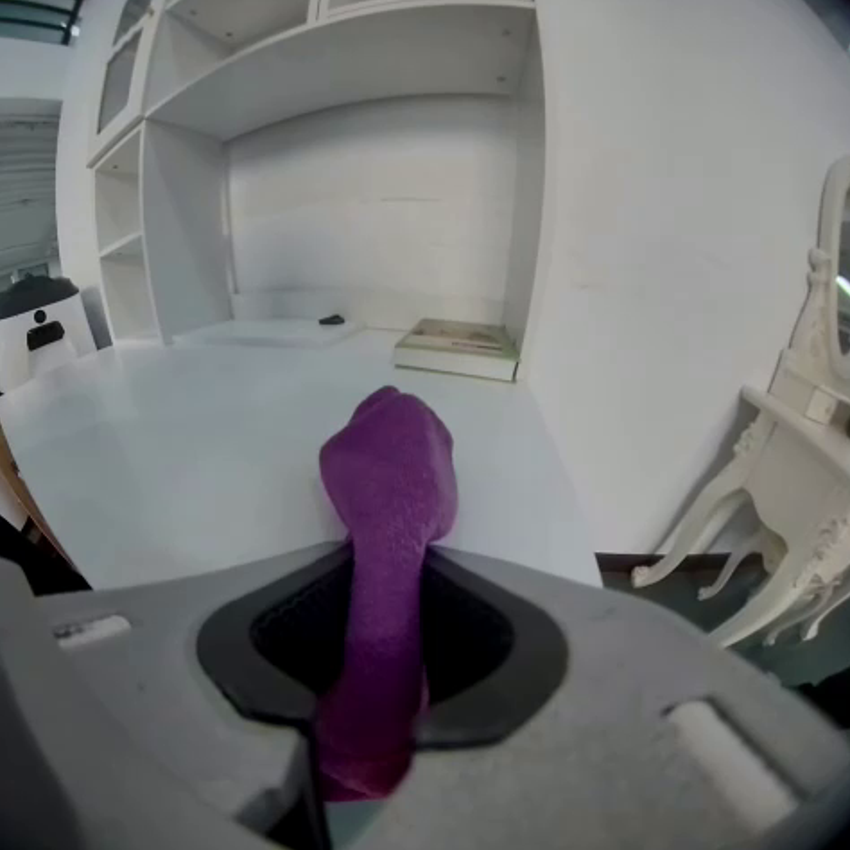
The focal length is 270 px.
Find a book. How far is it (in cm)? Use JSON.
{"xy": [456, 348], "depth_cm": 33.8}
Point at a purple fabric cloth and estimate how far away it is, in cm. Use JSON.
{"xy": [390, 472], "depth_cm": 10.1}
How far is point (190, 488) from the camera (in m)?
0.15
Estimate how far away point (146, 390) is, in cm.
28.8
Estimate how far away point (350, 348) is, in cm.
42.8
